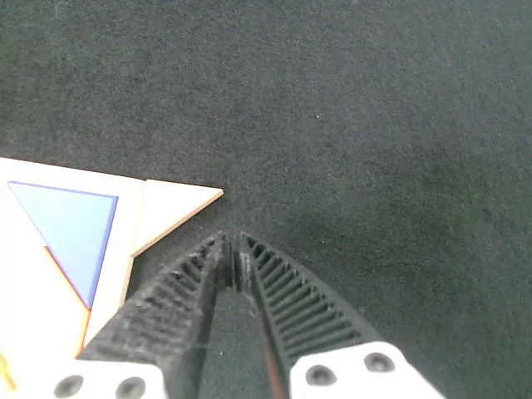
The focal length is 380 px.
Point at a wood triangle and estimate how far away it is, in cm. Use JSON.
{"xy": [170, 212], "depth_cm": 17.0}
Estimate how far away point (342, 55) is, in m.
0.21
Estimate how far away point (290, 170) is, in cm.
18.9
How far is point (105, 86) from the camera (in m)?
0.19
